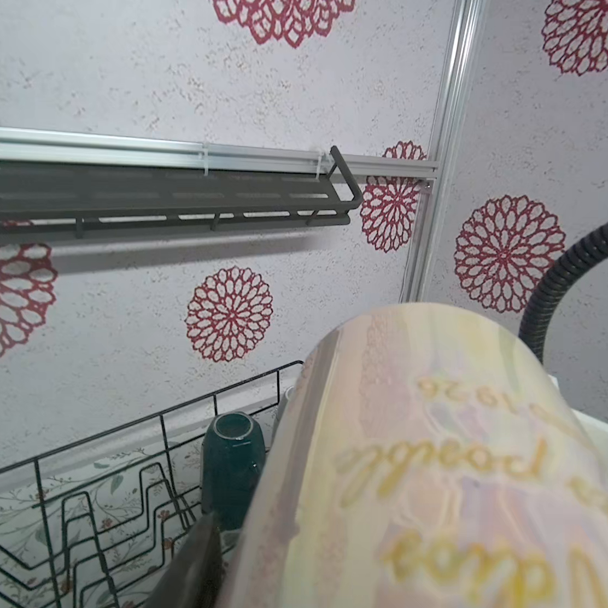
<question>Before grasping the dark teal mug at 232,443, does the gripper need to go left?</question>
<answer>yep</answer>
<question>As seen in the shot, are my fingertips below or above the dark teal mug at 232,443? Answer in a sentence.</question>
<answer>In the shot, the fingertips are below the dark teal mug at 232,443.</answer>
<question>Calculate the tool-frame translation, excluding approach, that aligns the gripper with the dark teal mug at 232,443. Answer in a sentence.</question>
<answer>Aligning the claw with the dark teal mug at 232,443 in the gripper frame takes 2.6 inches left and 7.9 inches down.</answer>
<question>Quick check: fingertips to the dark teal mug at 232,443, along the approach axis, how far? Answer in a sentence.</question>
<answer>The dark teal mug at 232,443 lies ahead of the gripper tips, along the gripper axis, by 9.5 inches.</answer>
